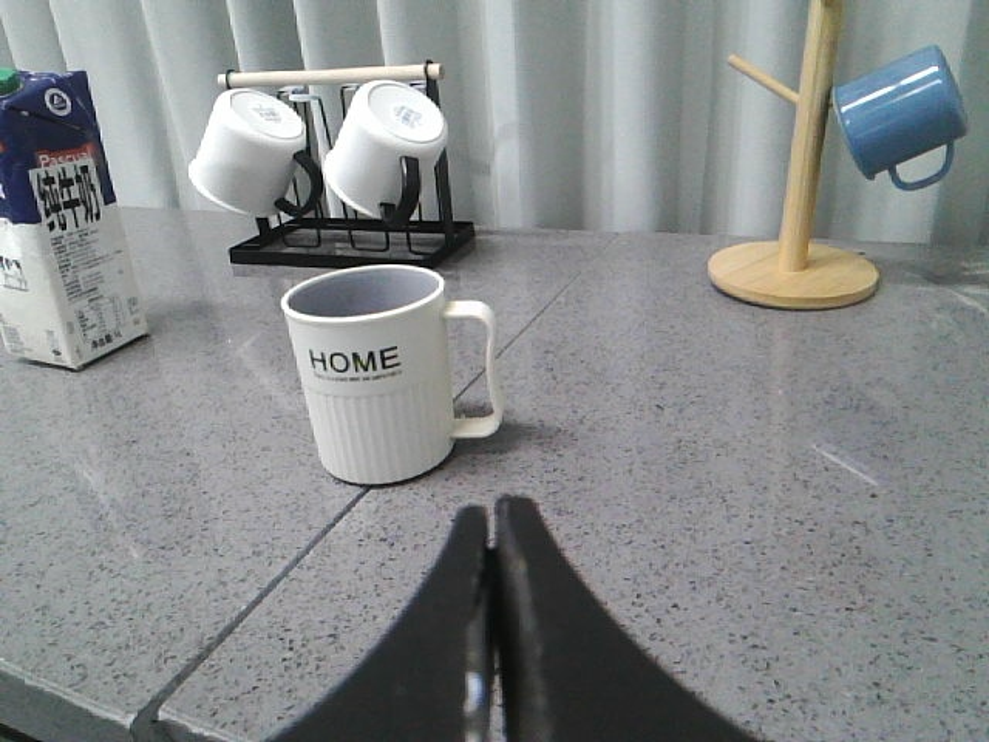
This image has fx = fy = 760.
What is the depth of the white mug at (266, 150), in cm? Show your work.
Physical size ≈ 10.9 cm
Edge pixels: (241, 213), (285, 104)
Size in the image = √((285 − 241)² + (213 − 104)²) = 118 px
Distance from the camera = focal length × physical size / size in the image = 760 × 10.9 / 118 = 70.2 cm
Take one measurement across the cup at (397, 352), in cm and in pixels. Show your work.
Physical size ≈ 11.5 cm
Edge pixels: (376, 266), (427, 470)
Size in the image = √((427 − 376)² + (470 − 266)²) = 210 px
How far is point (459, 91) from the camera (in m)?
0.786
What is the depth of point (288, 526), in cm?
37.4
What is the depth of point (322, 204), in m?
0.809
